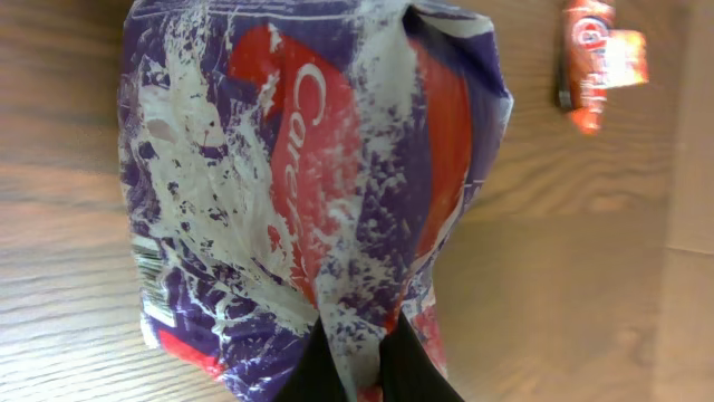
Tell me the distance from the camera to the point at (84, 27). About 141mm
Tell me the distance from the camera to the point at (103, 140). About 147mm
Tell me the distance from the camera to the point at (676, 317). About 596mm
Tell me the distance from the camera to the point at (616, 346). About 484mm
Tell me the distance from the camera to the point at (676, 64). About 542mm
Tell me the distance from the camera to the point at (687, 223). About 582mm
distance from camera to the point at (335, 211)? About 63mm
